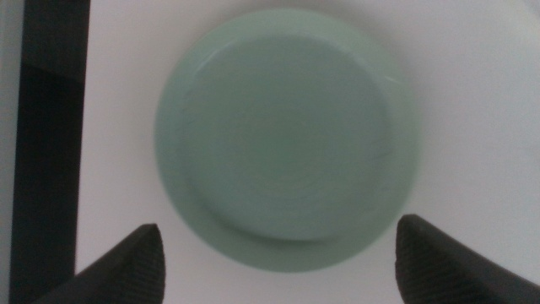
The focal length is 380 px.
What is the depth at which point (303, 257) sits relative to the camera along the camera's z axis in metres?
0.280

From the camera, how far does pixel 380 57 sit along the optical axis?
28.2 cm

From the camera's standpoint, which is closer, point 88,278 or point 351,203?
point 88,278

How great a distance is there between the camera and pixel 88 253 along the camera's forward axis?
0.928 feet

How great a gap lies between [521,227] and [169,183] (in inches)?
10.22

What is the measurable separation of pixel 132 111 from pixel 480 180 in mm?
261

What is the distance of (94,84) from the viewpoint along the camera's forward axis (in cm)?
28.5

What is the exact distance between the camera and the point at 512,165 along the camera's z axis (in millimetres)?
281

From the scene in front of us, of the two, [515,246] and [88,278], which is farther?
[515,246]

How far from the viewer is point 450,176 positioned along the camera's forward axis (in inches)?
11.08

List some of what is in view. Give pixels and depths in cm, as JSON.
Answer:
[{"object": "mint green bowl", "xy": [285, 134], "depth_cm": 28.1}]

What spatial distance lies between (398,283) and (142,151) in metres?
0.218

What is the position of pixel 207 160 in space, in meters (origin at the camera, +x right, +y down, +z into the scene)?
(-0.049, 0.005, 0.281)

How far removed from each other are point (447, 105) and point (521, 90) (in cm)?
5.6

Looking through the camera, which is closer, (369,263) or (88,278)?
(88,278)

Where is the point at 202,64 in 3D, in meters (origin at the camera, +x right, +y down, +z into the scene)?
(-0.053, -0.066, 0.282)

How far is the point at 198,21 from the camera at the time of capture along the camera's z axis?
28.5 centimetres

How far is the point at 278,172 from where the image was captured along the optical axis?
0.281m
